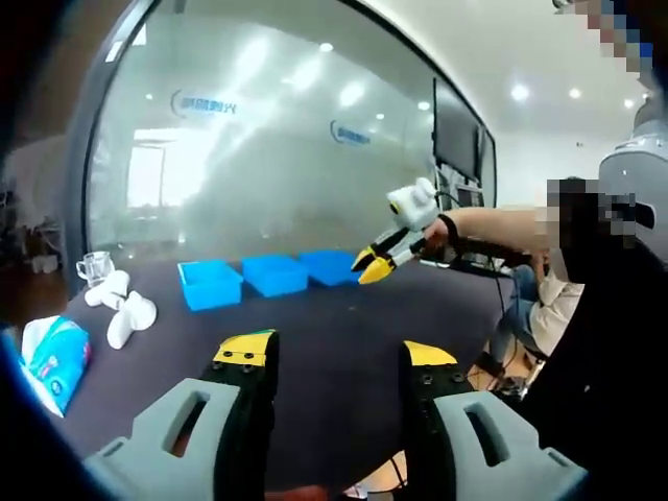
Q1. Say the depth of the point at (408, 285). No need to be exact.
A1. 56 cm.

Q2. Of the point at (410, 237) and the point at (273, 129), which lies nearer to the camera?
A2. The point at (410, 237).

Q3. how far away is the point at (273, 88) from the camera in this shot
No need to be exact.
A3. 66 cm.

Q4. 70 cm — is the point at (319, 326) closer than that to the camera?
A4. Yes.

